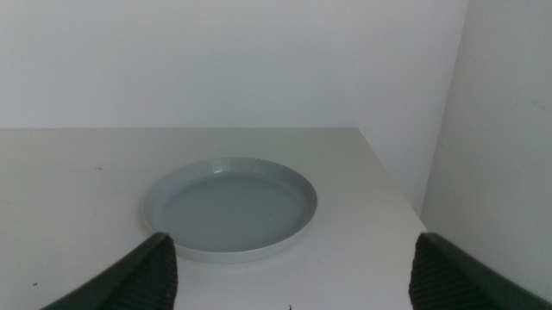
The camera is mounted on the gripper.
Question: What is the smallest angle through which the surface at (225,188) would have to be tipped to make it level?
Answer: 0°

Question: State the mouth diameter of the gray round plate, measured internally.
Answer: 175 mm

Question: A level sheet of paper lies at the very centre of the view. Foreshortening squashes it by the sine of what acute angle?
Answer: 26°

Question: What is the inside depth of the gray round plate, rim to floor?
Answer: 16 mm

